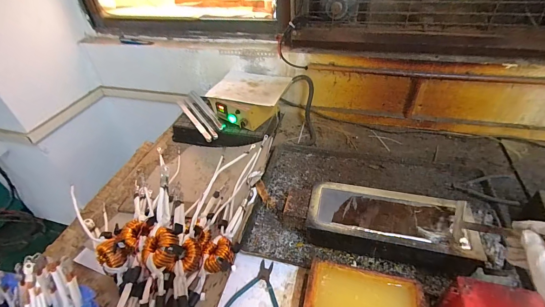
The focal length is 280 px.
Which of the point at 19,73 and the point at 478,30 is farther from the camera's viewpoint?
the point at 19,73

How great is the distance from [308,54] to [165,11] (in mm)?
612

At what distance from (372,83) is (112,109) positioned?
48.88 inches

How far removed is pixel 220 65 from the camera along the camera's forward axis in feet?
3.575

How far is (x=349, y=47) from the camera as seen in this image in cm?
90.9

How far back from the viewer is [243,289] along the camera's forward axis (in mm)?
585

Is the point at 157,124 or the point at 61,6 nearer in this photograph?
the point at 61,6

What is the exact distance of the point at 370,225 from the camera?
0.583 m

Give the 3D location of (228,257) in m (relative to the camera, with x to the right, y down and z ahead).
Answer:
(-0.098, 0.232, 0.613)

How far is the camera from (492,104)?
90.3 cm

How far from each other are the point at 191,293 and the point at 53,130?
3.207 feet

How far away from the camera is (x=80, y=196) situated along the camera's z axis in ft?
4.869

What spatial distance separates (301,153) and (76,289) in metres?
0.648

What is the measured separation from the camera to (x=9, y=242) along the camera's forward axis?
1.444 metres

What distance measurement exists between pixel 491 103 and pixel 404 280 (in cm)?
72.8

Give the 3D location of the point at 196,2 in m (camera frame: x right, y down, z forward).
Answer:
(-0.285, -0.567, 1.036)

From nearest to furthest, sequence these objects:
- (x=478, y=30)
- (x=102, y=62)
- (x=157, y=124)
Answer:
(x=478, y=30)
(x=102, y=62)
(x=157, y=124)

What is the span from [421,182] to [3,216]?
1.910 metres

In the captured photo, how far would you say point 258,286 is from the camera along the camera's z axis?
588 millimetres

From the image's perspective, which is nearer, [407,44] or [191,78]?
[407,44]

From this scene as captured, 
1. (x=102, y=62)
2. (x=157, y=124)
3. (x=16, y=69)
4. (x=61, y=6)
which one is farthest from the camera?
(x=157, y=124)

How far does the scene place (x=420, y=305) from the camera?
1.575ft

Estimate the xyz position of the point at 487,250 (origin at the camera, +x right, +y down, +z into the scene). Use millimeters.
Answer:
(408, 185, 524)
